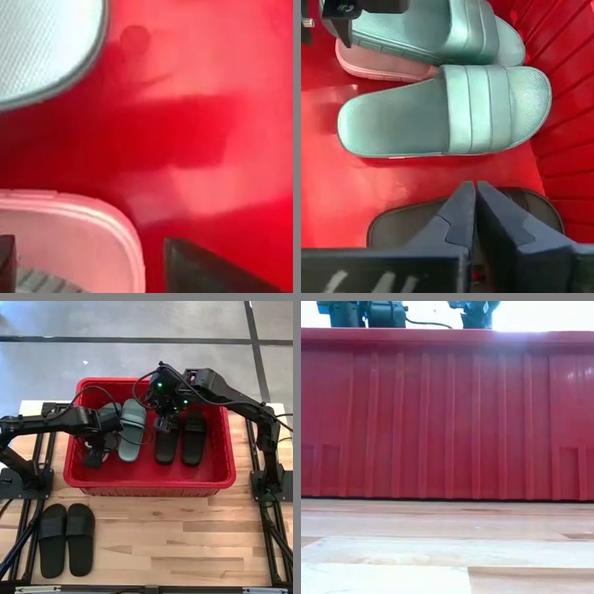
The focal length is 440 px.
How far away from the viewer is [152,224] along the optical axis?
8.82 inches

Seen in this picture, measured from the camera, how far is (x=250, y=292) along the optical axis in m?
0.08

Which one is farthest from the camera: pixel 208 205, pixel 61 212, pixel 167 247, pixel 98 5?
pixel 208 205

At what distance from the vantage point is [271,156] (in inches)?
8.86

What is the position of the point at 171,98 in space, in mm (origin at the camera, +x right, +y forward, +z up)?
(11, 217, 22)

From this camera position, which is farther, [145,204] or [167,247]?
[145,204]

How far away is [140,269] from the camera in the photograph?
19.7 cm

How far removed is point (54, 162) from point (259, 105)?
3.94 inches

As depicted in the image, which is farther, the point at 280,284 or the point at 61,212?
the point at 280,284

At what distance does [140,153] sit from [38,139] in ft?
0.17

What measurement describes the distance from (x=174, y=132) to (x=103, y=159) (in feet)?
0.12

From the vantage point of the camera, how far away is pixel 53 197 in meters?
0.20

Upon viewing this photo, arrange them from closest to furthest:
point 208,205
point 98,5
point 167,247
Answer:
point 167,247 < point 98,5 < point 208,205

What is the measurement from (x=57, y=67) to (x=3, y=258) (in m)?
0.08

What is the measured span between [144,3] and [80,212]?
99mm

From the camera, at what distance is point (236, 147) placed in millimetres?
223

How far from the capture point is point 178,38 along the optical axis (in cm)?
21.3

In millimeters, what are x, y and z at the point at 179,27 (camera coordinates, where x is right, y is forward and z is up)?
(14, 213, 54)

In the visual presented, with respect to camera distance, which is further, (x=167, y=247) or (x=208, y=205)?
(x=208, y=205)

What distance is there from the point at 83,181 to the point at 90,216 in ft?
0.10

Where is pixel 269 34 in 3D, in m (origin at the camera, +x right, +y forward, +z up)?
(0.053, 0.216, 0.050)

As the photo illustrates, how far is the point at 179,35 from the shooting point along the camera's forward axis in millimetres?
213

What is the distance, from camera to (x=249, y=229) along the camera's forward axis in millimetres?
229
